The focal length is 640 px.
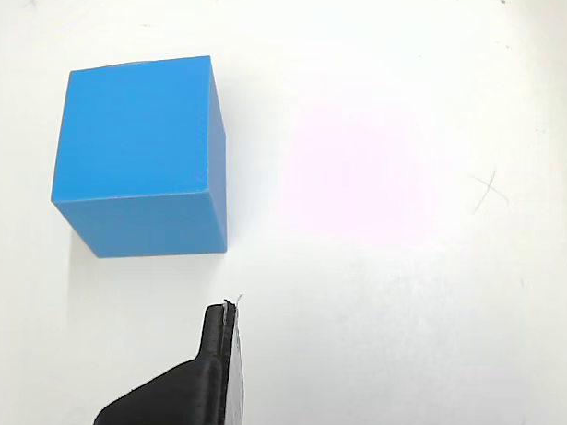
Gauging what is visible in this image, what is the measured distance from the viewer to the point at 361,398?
201 mm

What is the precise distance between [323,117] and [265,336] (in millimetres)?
89

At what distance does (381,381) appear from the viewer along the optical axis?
20.3 centimetres

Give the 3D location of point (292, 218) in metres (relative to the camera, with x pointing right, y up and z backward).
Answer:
(0.003, -0.002, -0.228)

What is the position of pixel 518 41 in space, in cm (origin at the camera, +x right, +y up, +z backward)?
(10.6, 7.9, -26.2)

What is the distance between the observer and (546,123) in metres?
0.244

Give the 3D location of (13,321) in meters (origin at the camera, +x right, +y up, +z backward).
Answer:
(-0.101, -0.040, -0.214)

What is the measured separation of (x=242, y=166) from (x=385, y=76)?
0.232 feet

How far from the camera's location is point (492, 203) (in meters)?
0.229

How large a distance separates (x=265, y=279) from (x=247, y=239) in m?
0.016

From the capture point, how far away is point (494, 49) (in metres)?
0.259

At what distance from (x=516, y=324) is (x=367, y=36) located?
135 mm

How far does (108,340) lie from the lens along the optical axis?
0.210m

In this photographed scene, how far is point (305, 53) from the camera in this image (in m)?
0.260

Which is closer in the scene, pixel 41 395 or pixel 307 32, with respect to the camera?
pixel 41 395

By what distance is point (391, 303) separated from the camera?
21.5 centimetres

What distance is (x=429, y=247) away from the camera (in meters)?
0.223

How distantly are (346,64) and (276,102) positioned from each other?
0.035m

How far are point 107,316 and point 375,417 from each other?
0.324 ft

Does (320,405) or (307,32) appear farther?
(307,32)
